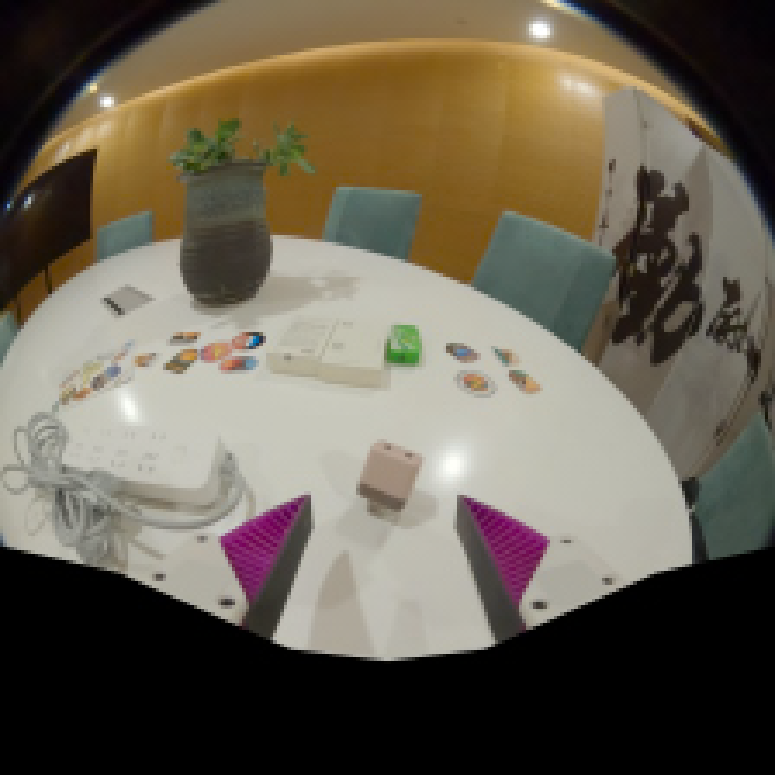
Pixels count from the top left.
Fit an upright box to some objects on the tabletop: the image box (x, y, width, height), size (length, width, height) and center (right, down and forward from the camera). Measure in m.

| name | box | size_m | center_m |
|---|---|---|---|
| pink charger cube | [356, 443, 66, 69] | [0.034, 0.028, 0.079] | [-0.001, 0.080, 0.214] |

